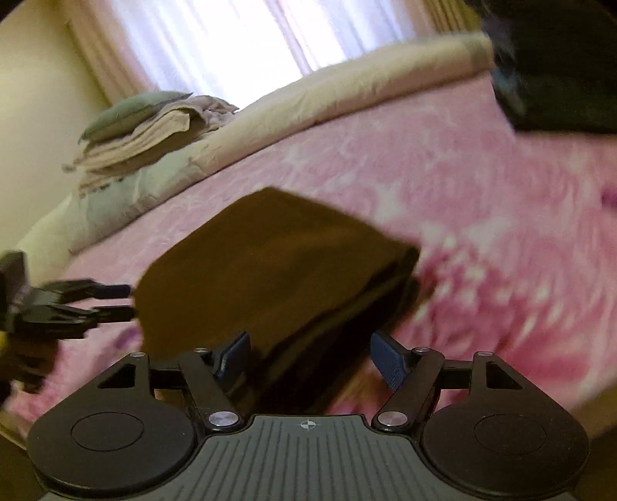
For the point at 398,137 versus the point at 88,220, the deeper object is the point at 88,220.
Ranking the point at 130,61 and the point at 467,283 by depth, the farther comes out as the point at 130,61.
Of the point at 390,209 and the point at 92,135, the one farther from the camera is the point at 92,135.
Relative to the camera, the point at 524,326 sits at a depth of 14 cm.
